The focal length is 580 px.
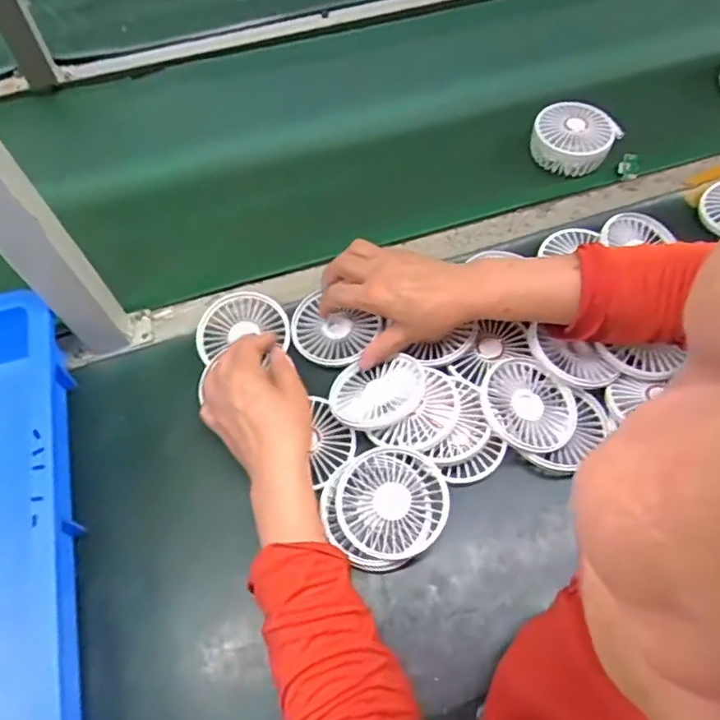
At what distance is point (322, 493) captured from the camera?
1.616 ft

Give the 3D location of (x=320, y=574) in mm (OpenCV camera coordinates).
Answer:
(-27, 148, 399)

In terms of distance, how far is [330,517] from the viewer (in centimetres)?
48.0

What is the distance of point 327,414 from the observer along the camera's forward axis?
520 millimetres

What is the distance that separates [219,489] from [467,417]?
242 millimetres

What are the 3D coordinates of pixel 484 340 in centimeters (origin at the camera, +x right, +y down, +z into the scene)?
(11.8, -1.8, 54.9)

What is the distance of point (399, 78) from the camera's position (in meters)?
0.785

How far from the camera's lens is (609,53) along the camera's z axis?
0.801 m

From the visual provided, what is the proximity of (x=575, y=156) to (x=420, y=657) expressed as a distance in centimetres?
53.7

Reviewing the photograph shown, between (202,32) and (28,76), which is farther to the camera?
(202,32)

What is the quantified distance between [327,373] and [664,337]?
11.48 inches

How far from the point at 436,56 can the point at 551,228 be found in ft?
1.072

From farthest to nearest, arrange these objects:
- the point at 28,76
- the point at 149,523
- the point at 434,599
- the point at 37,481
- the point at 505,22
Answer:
the point at 505,22 → the point at 28,76 → the point at 149,523 → the point at 434,599 → the point at 37,481

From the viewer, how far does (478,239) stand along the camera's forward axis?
61.2 centimetres

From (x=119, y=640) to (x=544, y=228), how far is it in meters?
0.568

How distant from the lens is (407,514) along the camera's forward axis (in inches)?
18.41

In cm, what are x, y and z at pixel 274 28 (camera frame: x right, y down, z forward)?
(-11.6, -45.3, 79.3)

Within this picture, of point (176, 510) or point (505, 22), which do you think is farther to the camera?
point (505, 22)

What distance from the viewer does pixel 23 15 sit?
2.229 ft

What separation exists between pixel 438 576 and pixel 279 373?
212 millimetres

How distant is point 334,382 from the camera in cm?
54.3

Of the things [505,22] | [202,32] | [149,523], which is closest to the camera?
[149,523]

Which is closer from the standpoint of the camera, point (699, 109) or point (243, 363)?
point (243, 363)
